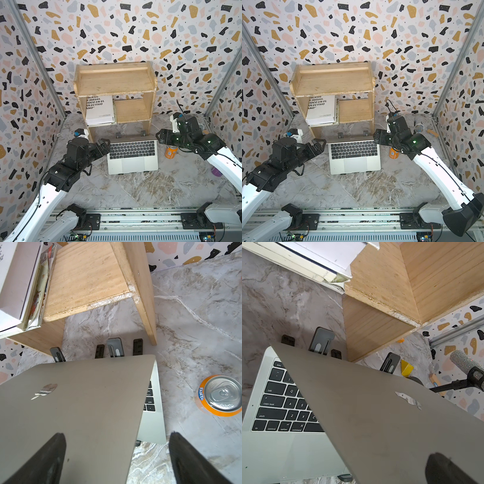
[INFO] camera range to the point at (267, 328) (metres): 0.391
[INFO] the laptop lid @ (403, 428) distance from lens (metres): 0.166
[INFO] the point at (465, 434)-to-point at (414, 259) depth gap (metres): 0.196
[INFO] depth order the point at (293, 248) vs the point at (407, 469) - farther: point at (293, 248)
[INFO] distance from camera to the point at (419, 361) (metres): 0.811
[INFO] the point at (419, 361) distance from the laptop lid @ (403, 428) (metres): 0.672
